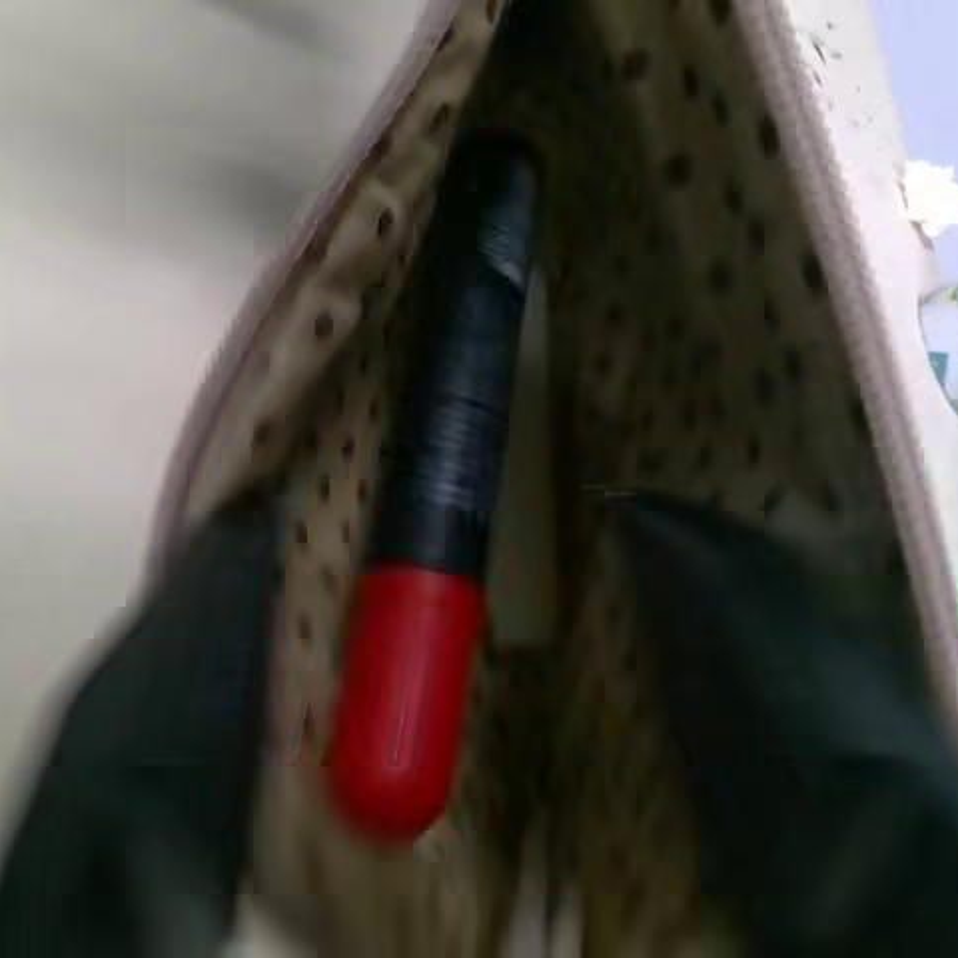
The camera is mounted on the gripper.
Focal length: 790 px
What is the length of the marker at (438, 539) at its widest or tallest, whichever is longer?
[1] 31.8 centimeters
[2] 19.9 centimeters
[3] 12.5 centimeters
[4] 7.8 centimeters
3
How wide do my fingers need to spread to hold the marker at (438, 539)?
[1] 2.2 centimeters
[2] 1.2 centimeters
1
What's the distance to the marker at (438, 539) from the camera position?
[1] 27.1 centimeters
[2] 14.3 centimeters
2
